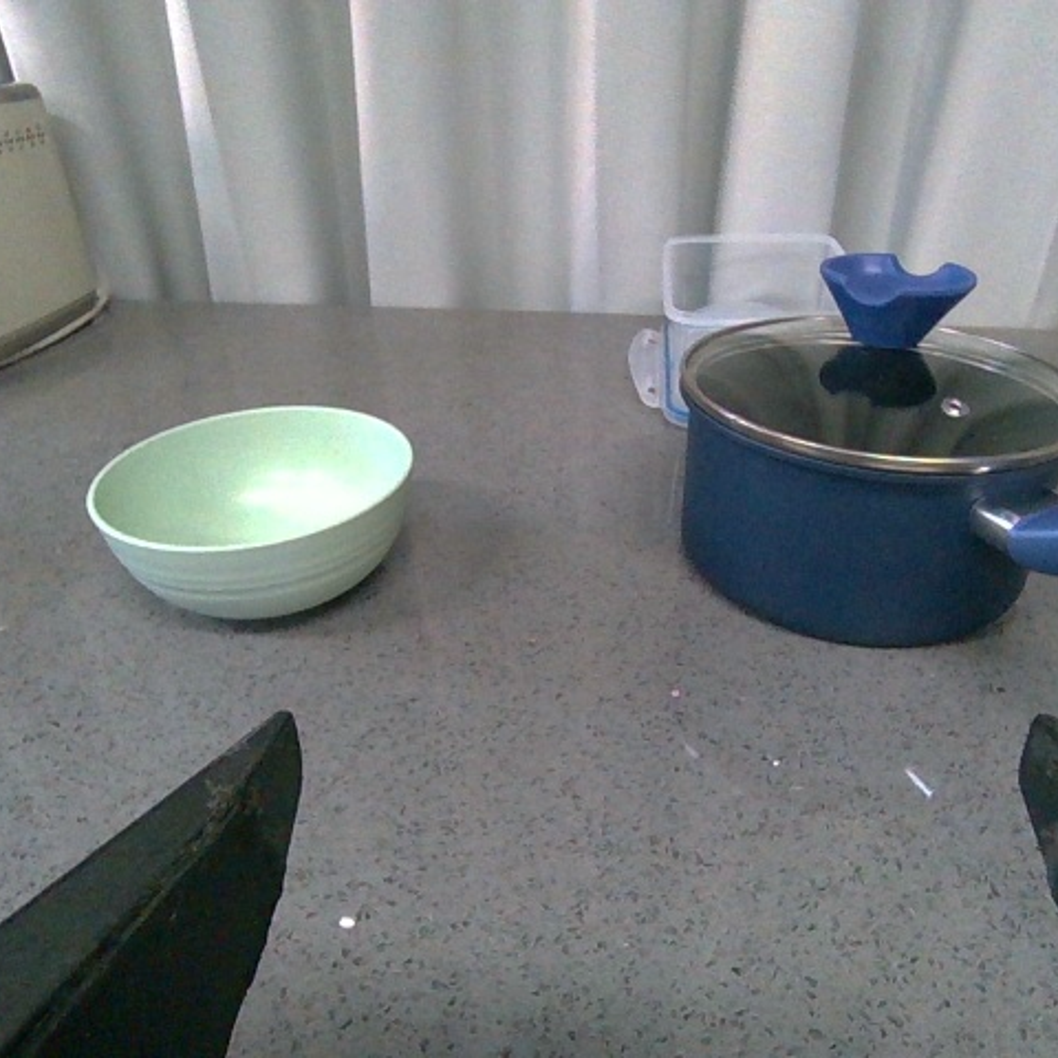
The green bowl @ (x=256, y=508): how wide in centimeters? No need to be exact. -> ~12 centimetres
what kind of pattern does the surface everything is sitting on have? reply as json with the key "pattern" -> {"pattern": "speckled"}
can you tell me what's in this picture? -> a pale green bowl, a blue pot with a glass lid and a clear plastic container sit on a grey countertop in front of a white curtain, with part of a cream-coloured object at the left edge and dark gripper fingers in the foreground.
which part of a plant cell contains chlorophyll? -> the chloroplasts
